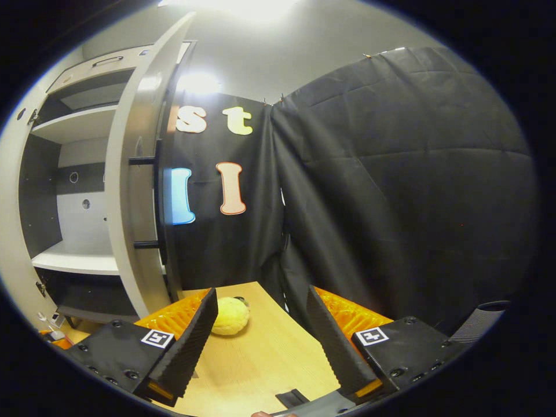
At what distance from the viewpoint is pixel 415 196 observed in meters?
0.501

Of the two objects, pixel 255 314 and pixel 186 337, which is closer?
pixel 186 337

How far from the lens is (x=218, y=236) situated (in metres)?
0.871

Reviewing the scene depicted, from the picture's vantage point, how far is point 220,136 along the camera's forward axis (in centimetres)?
90.0

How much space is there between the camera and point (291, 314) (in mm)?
1004

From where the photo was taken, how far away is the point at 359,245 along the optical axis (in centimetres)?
70.0

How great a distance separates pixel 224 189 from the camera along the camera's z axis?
2.850 feet

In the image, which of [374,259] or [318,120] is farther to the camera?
[318,120]

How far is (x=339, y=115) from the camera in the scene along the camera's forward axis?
2.344ft

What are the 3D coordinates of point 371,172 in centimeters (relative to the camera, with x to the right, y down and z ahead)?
(36.4, -15.6, 63.9)

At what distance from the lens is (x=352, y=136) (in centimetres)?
68.2

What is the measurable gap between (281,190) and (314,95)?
25.86 inches

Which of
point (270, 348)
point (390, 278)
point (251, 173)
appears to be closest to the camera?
point (270, 348)

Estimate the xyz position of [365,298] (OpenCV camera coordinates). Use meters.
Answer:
(0.392, 0.435, 0.649)

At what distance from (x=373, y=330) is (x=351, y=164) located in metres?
0.748

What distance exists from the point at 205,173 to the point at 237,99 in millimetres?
674

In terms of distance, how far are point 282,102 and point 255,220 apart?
2.938 ft

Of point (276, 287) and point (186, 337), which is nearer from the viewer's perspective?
point (186, 337)

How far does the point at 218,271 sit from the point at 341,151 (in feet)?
2.922

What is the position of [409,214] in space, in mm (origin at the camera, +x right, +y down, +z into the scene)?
(459, 18, 527)

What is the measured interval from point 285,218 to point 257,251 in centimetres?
27.1

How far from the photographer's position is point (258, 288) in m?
0.867

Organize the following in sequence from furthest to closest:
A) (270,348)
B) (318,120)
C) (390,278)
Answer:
(318,120) > (390,278) > (270,348)
